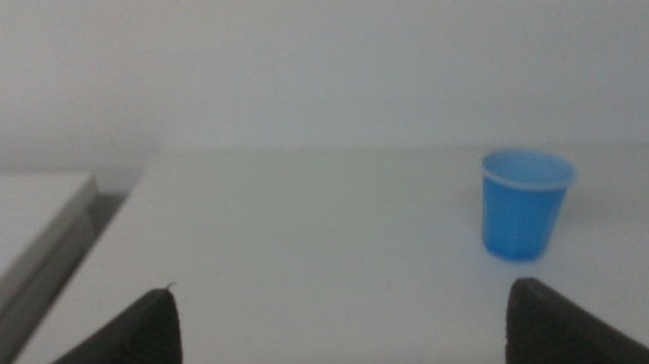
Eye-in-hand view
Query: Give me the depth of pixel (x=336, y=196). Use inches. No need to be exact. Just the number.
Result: 21
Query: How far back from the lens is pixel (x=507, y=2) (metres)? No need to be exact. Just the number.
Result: 0.57
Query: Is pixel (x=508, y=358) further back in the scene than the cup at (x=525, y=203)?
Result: No.
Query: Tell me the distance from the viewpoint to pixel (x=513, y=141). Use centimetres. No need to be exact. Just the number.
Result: 65
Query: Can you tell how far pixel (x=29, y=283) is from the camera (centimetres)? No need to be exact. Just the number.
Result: 48
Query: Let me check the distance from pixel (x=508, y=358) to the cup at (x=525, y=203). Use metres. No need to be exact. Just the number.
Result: 0.32
